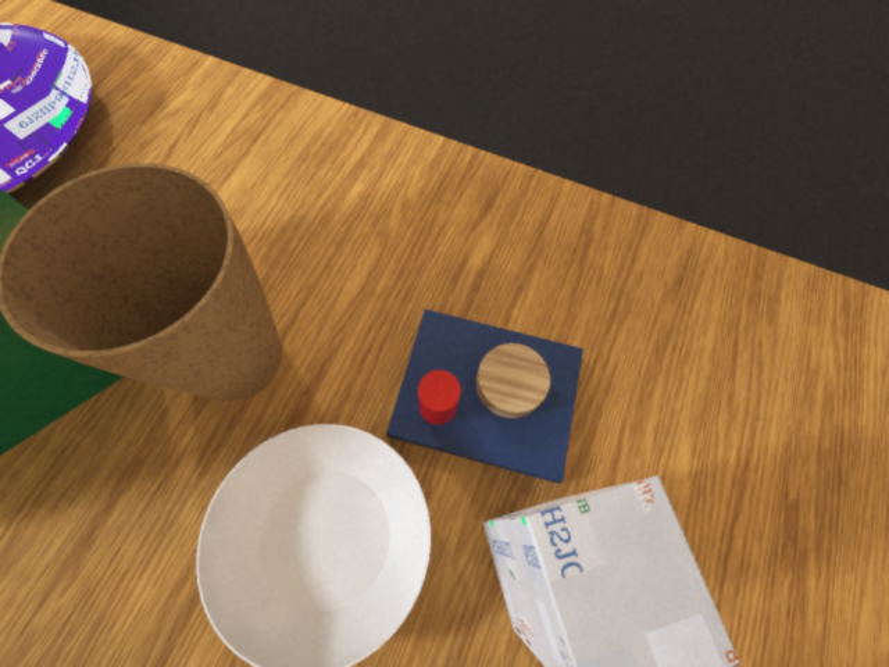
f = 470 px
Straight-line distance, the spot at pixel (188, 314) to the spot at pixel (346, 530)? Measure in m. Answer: 0.144
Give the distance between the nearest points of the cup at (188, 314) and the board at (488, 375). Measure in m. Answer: 0.075
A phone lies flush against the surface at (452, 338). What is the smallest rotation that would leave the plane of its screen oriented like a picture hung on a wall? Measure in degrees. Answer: 90
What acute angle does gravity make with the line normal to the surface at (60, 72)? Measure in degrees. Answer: 27
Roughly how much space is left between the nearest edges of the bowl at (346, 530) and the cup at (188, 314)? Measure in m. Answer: 0.034
